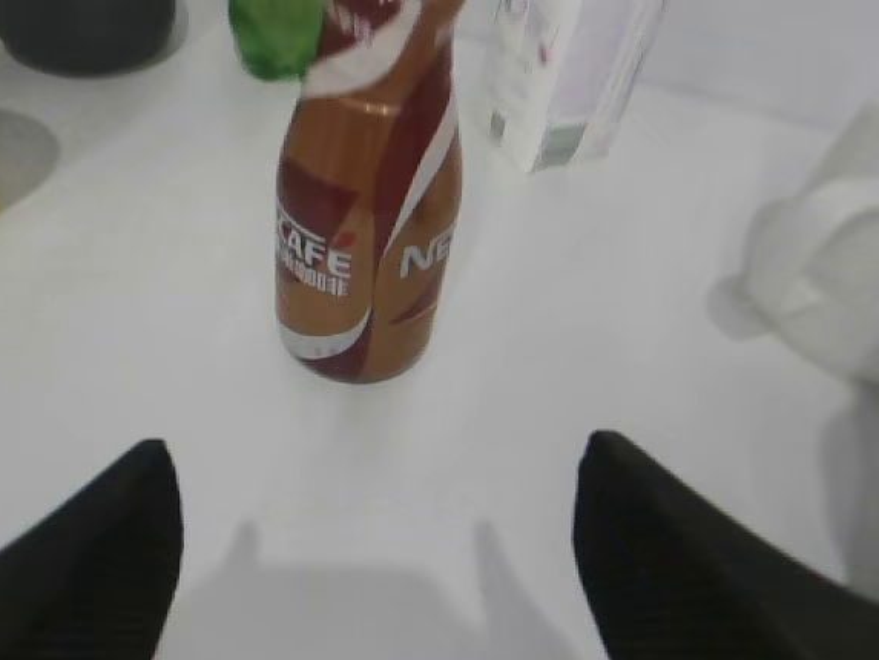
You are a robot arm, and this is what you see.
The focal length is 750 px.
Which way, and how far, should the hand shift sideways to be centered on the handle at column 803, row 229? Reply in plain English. The arm's lateral step to align the jaws with the handle at column 803, row 229 is 14.4 centimetres right.
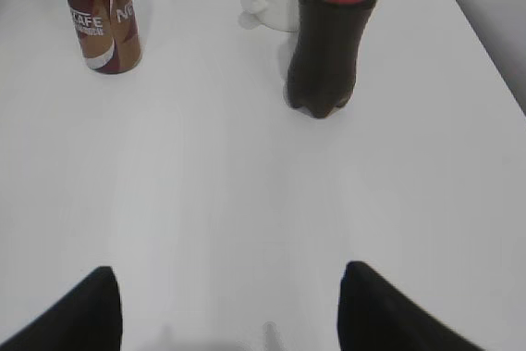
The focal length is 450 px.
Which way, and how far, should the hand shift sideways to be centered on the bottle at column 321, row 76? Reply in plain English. The arm's lateral step to align the jaws with the bottle at column 321, row 76 is 7.7 centimetres right.
